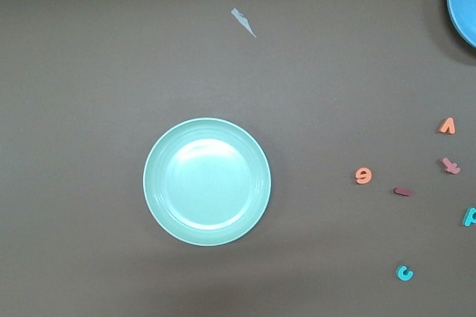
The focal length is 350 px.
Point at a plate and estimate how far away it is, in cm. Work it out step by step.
Pixel: (207, 176)
Edge pixels: (207, 117), (207, 245)
Apparent size = 245 - 117 = 128 px
Actual size ≈ 19.7 cm
Distance from the camera = focal length · actual size / apparent size = 350 · 19.7 / 128 = 53.9 cm
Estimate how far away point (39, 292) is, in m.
0.589
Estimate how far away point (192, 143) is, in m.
0.556
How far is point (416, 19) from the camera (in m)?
0.542
